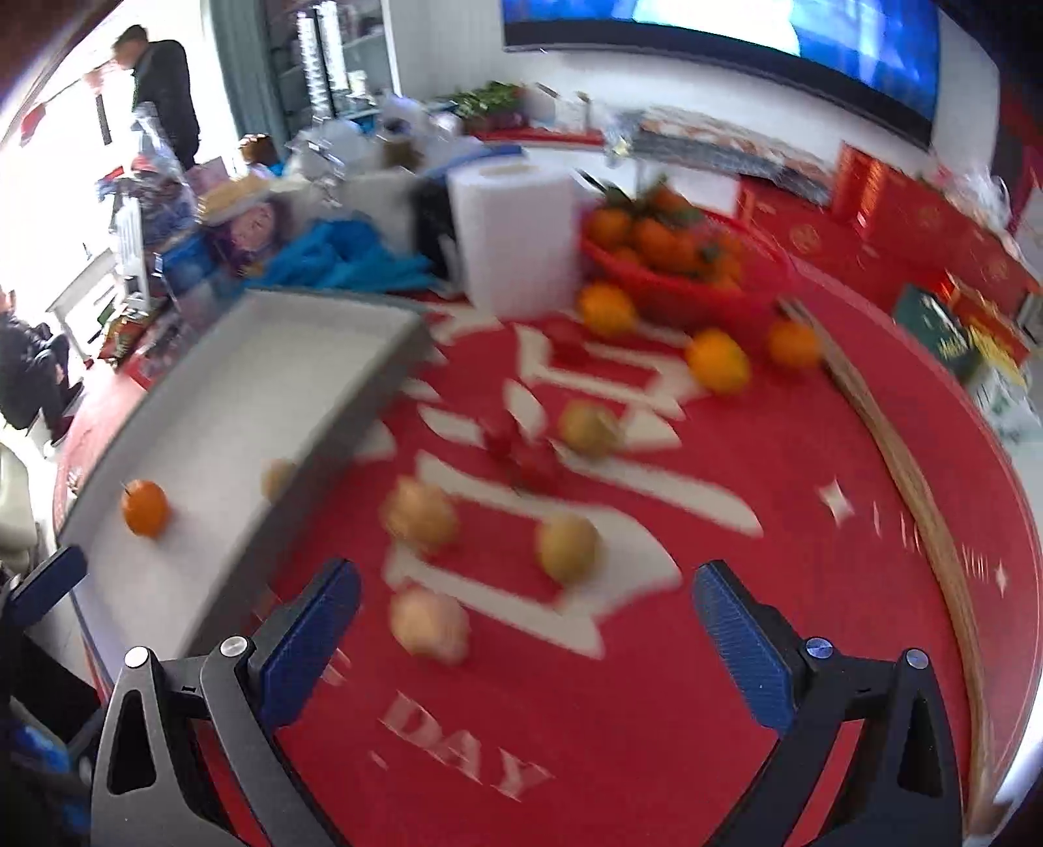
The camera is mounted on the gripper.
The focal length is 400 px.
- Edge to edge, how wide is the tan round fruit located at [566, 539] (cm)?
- 2.4 centimetres
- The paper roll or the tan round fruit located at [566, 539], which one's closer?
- the tan round fruit
